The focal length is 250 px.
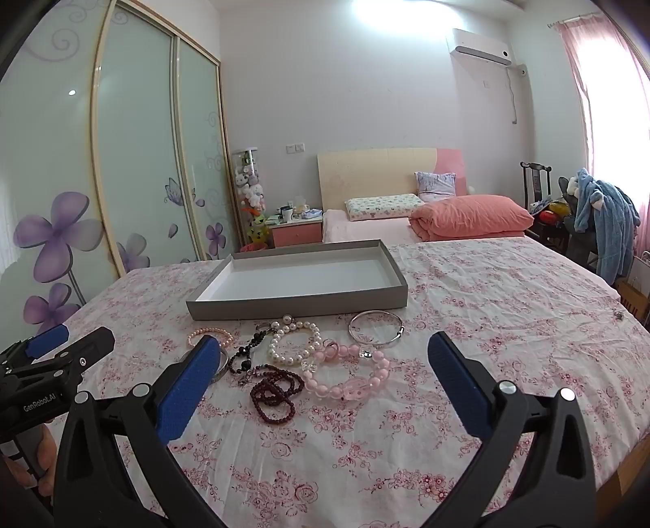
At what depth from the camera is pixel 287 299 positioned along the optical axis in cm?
32.5

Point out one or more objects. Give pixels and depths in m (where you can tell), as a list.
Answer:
- bracelets (345,374)
- gray box (301,301): 0.327 m

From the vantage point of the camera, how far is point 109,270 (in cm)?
79.9

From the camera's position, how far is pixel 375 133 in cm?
215.3

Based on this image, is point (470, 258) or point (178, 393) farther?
point (470, 258)

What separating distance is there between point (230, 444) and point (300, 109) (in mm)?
2521

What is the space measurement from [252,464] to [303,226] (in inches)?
81.08

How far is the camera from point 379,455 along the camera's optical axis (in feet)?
0.48

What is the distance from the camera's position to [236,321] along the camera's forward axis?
34.3 centimetres

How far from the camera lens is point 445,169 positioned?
7.139 ft

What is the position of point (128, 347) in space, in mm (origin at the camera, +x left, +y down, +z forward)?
(305, 130, 286)

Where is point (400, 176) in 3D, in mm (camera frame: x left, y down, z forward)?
(-727, -840, 2229)

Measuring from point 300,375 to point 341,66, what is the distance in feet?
8.65

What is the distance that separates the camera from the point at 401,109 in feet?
6.72

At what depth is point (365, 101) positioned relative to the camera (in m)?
2.03

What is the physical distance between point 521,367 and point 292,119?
2.49 metres

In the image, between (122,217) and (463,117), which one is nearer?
(122,217)

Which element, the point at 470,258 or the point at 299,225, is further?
the point at 299,225
